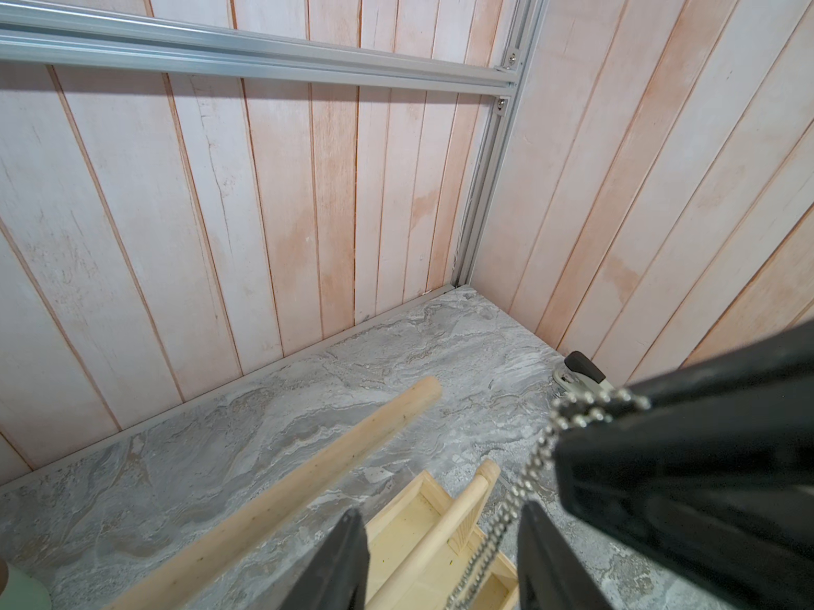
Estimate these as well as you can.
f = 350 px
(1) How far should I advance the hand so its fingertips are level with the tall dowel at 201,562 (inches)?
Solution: Something like 1.0 inches.
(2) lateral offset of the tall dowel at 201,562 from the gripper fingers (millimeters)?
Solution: Best guess: 100 millimeters left.
